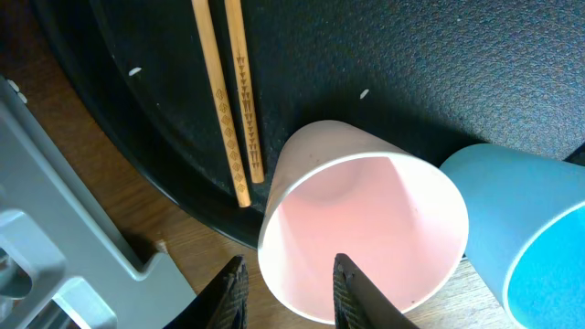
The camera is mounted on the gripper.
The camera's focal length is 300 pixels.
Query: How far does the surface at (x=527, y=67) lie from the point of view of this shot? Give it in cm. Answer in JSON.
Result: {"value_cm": 17.0}
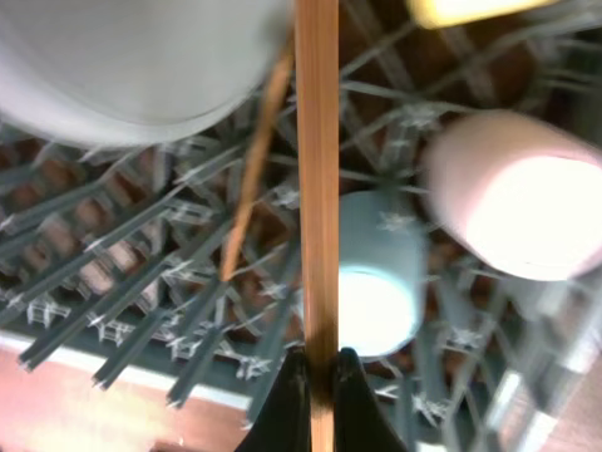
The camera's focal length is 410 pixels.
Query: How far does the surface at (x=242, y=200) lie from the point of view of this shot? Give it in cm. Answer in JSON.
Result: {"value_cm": 28.3}
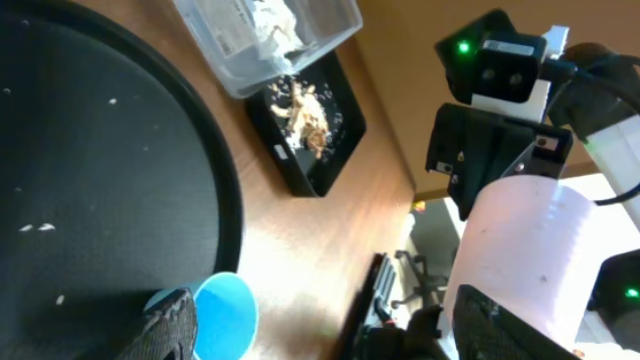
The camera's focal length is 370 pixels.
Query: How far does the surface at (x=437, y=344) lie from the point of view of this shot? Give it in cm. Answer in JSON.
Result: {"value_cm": 50.9}
